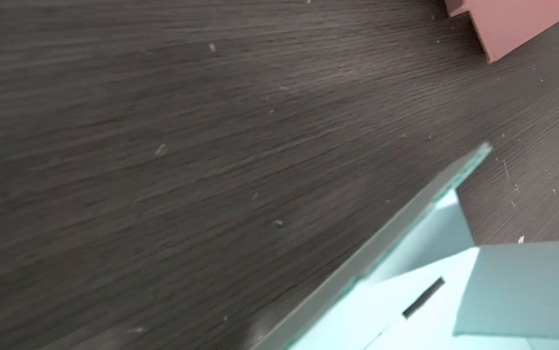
Measured from the camera, pixel 23,3 is 12.4 centimeters away.
From pixel 202,15 to pixel 272,231 it is 8.4 centimeters.
Seen from the camera, pixel 272,231 lies at a depth of 16.0 centimeters.
